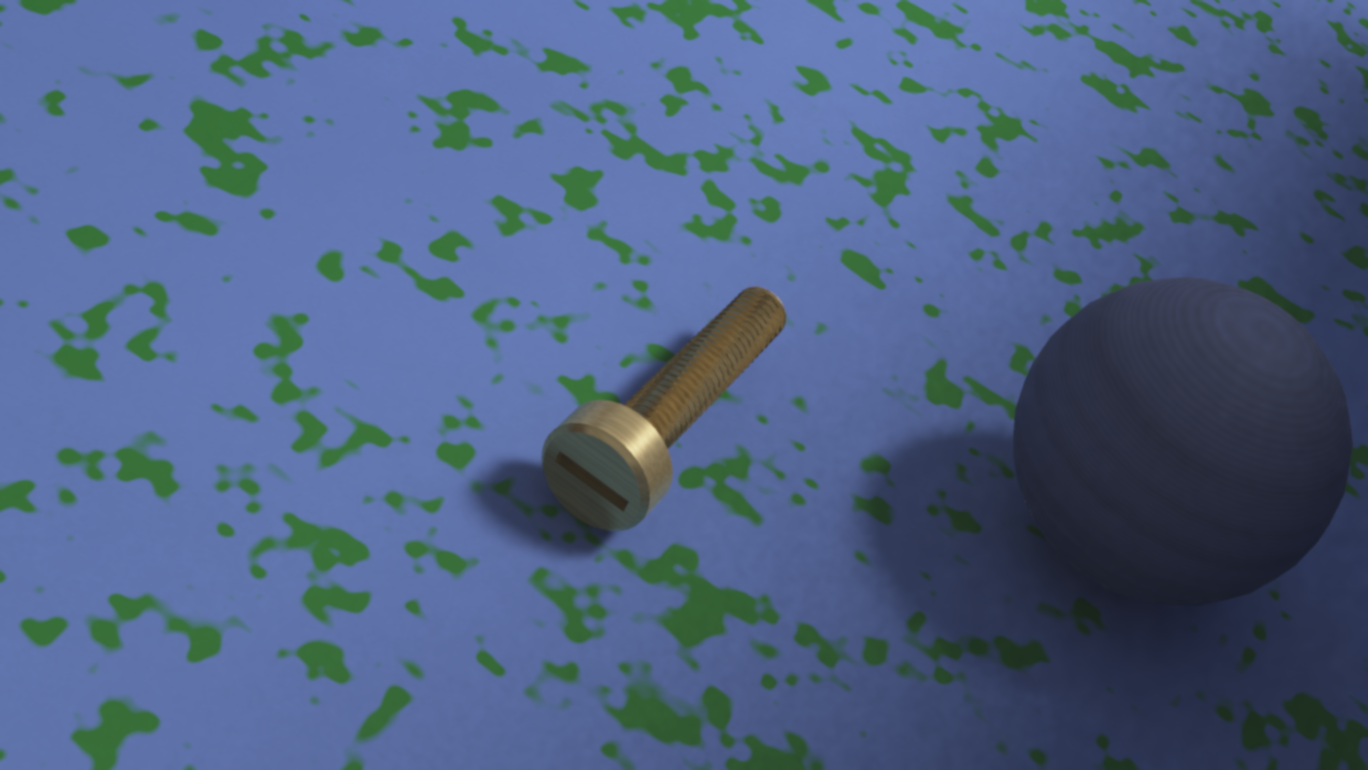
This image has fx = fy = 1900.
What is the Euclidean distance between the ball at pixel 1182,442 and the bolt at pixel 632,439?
66mm

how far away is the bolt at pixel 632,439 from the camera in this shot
224mm

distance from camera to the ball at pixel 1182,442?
228mm

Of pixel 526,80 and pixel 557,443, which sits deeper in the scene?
pixel 526,80

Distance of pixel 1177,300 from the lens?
238mm

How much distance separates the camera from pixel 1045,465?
240mm

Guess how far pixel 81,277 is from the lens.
231mm

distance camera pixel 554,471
229mm

